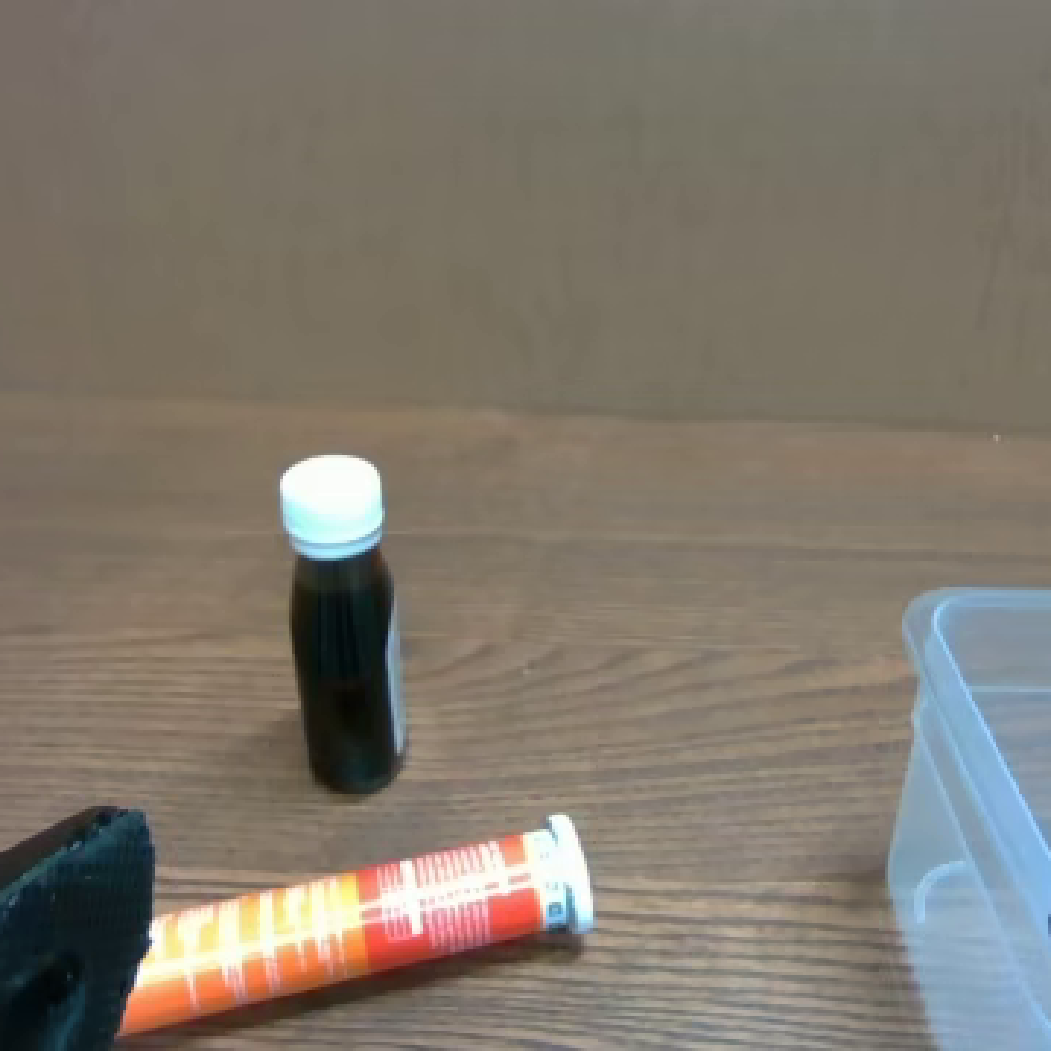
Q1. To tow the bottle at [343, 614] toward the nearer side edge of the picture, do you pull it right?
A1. no

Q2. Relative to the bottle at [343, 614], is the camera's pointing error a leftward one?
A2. no

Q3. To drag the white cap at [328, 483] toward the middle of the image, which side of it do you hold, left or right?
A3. right

